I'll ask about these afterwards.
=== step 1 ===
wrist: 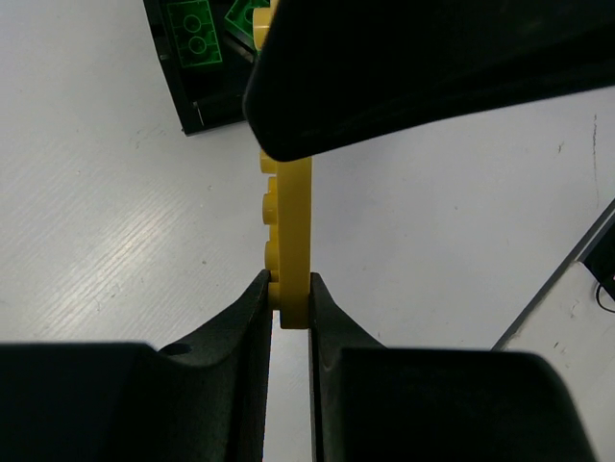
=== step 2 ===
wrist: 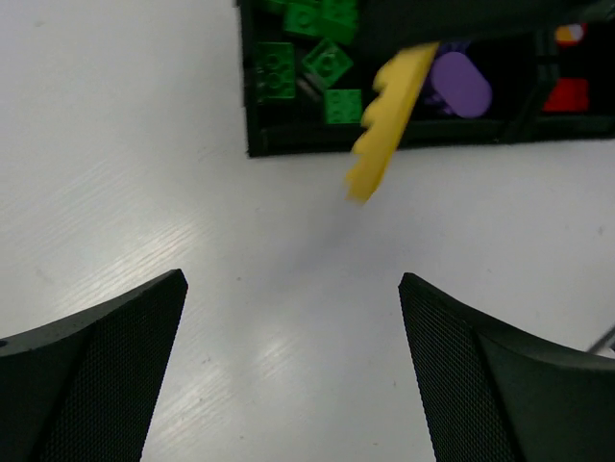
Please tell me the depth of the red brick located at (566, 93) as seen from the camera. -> 361 millimetres
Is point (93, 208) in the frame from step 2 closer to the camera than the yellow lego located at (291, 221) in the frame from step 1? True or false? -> False
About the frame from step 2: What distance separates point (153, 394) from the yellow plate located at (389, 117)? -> 138 millimetres
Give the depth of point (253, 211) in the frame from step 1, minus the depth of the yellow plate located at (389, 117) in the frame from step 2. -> 170 millimetres
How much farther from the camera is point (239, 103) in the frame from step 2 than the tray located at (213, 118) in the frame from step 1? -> 49 millimetres
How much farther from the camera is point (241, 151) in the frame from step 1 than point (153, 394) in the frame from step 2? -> 204 millimetres
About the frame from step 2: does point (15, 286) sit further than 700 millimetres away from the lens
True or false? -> False
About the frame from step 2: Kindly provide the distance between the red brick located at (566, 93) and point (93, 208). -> 451 millimetres
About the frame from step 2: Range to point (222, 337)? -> 333 millimetres
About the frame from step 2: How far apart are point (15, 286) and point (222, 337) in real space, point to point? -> 174 millimetres
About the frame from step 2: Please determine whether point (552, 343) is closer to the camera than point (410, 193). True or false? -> True
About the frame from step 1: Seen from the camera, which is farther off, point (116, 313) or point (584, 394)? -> Point (584, 394)
